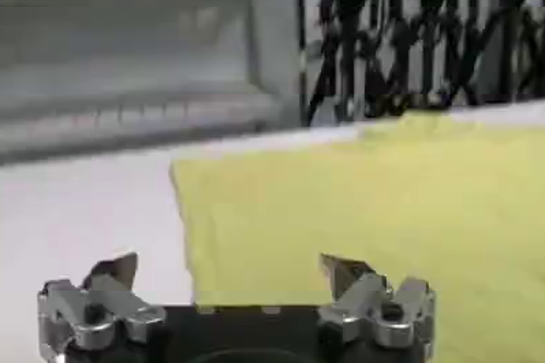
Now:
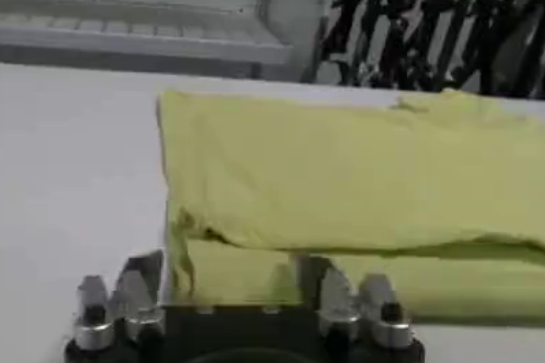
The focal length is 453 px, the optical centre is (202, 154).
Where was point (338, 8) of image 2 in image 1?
[317, 60]
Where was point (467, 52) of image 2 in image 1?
[448, 72]
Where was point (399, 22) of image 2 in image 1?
[371, 63]
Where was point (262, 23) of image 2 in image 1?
[256, 85]
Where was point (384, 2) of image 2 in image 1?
[358, 46]
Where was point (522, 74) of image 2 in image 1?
[501, 82]
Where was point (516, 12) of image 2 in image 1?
[480, 31]
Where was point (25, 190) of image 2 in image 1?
[87, 246]
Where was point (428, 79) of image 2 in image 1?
[415, 104]
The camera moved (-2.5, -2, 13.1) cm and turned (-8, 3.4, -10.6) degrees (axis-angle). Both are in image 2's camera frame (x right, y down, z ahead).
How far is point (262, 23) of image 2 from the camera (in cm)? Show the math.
In image 1: (256, 85)
Lens distortion: small
With the camera's turn undone = (256, 85) rotated by (8, -3.4, 10.6) degrees = (248, 28)
Disparity in x = 248 - 262 = -14 px
Pixels from centre = 248 - 202 = 46 px
Depth = (focal length * move right - pixels from centre * move ahead) / disparity = (453 * (-2.5) - 46 * 13.1) / (-14) = (-1132.5 - 602.6) / (-14) = -1735.1 / (-14) = 123.9 cm
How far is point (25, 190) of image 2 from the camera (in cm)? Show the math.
In image 1: (87, 246)
Lens distortion: small
With the camera's turn undone = (87, 246) rotated by (8, -3.4, 10.6) degrees = (51, 158)
Disparity in y = 158 - 190 = -32 px
Pixels from centre = 158 - 154 = 4 px
Depth = (focal length * move down - pixels from centre * move ahead) / disparity = (453 * (-2) - 4 * 13.1) / (-32) = (-906 - 52.4) / (-32) = -958.4 / (-32) = 29.9 cm
